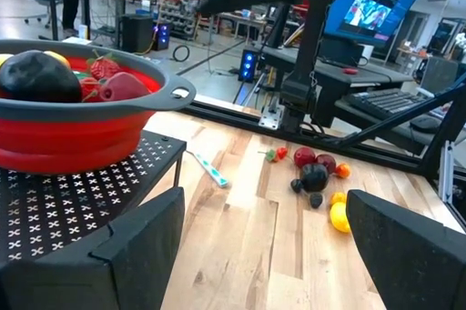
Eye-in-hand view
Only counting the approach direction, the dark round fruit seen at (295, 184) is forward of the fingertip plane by 33.4 cm.
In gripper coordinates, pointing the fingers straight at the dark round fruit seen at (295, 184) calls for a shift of 7.8 cm right and 16.1 cm down.
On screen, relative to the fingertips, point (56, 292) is lower.
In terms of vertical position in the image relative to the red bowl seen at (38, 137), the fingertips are further down.
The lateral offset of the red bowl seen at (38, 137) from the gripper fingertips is 14.6 cm left.
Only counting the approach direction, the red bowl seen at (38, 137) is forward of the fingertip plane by 9.0 cm.
